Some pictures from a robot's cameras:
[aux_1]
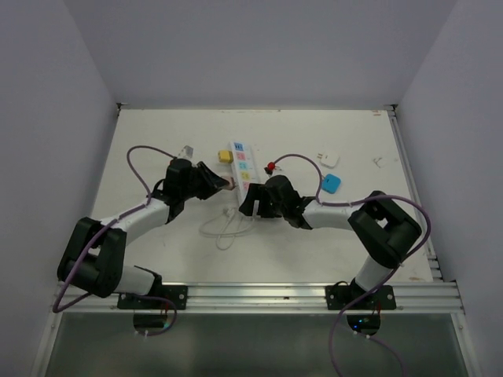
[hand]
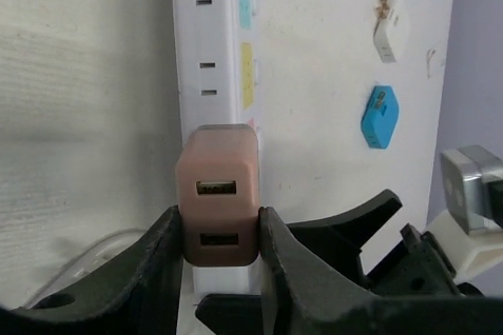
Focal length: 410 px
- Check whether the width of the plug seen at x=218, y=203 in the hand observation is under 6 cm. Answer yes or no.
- yes
